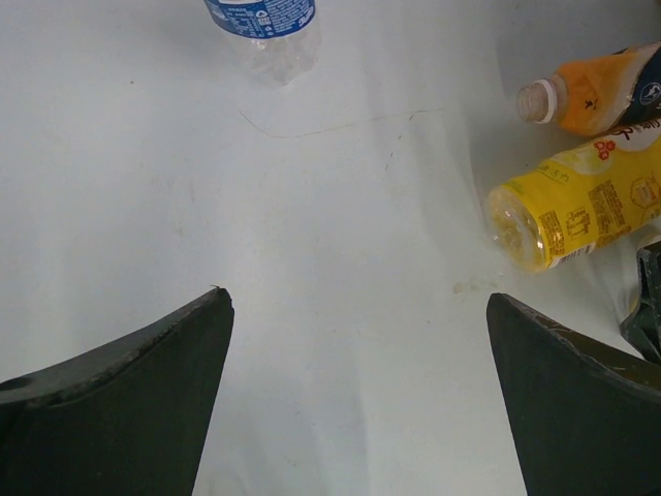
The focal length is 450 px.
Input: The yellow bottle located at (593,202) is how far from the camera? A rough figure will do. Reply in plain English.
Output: Approximately 28 centimeters.
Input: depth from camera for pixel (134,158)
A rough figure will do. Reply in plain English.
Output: Roughly 37 centimeters from the viewpoint.
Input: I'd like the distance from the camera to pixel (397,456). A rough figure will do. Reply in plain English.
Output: I'd say 34 centimeters.
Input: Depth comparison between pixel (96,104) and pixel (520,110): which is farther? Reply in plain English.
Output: Pixel (96,104) lies farther out.
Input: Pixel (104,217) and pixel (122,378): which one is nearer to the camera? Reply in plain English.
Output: The nearer one is pixel (122,378).
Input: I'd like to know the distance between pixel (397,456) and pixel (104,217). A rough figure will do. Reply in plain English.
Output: Close to 30 centimeters.
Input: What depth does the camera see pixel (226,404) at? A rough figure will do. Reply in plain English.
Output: I'd estimate 35 centimeters.
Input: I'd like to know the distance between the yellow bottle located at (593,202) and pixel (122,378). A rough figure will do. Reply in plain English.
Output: It comes to 30 centimeters.
